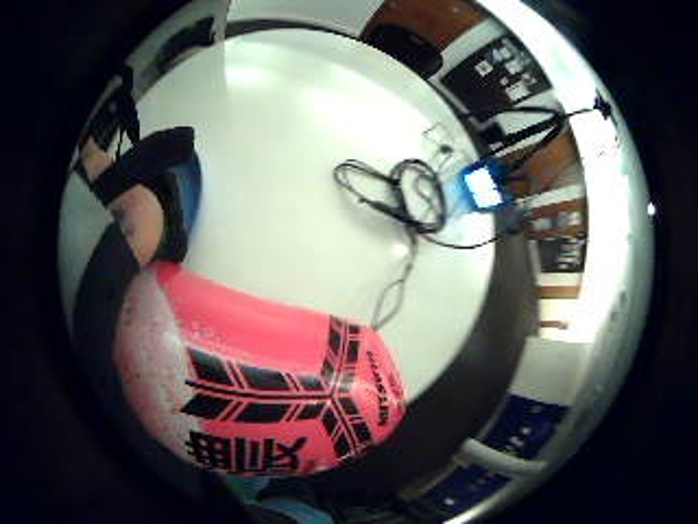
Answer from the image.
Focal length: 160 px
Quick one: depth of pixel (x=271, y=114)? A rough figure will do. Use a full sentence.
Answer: Pixel (x=271, y=114) appears at a camera distance of 21 cm.
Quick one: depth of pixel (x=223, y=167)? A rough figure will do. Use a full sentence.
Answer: Pixel (x=223, y=167) appears at a camera distance of 18 cm.
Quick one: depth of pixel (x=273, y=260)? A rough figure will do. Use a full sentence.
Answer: Pixel (x=273, y=260) appears at a camera distance of 21 cm.
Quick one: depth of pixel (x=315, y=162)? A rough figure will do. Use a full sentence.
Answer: Pixel (x=315, y=162) appears at a camera distance of 24 cm.
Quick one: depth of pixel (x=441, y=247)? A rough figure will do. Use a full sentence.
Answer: Pixel (x=441, y=247) appears at a camera distance of 33 cm.
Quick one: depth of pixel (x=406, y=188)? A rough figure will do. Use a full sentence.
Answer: Pixel (x=406, y=188) appears at a camera distance of 31 cm.
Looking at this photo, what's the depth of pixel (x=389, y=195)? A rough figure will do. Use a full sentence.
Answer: The distance between the camera and pixel (x=389, y=195) comes out to 29 cm.
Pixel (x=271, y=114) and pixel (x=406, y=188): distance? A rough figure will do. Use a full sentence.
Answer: The real-world distance between pixel (x=271, y=114) and pixel (x=406, y=188) is approximately 29 cm.
